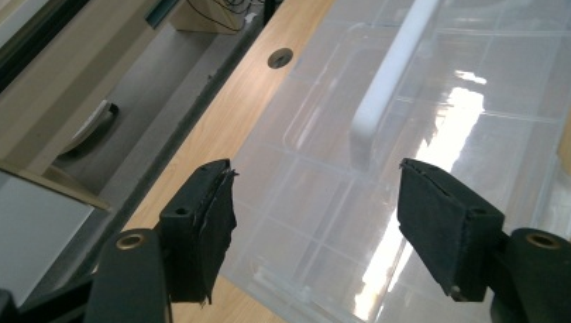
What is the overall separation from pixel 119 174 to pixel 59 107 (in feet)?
1.444

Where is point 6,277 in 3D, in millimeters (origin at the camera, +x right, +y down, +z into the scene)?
(-1084, 449, 1179)

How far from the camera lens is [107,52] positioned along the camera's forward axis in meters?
1.270

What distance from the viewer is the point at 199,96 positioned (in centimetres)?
159.0

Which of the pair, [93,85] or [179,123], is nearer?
[93,85]

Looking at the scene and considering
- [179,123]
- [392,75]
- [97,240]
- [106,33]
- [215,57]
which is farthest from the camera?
[215,57]

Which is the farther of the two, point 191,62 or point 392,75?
point 191,62

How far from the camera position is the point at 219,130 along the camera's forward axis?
0.515 meters

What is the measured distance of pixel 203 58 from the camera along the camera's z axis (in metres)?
1.737

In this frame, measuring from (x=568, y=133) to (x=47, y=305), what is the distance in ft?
1.401

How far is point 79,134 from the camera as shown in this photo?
1.669 meters

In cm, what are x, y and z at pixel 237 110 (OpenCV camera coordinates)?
(-8.1, -8.6, 52.1)

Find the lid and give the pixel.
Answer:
(423,136)

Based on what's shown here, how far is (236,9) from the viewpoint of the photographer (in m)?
1.730

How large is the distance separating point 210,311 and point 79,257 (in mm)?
1311

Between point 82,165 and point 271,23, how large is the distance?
156.6cm

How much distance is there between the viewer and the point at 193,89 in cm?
163.3

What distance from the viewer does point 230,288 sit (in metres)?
0.372
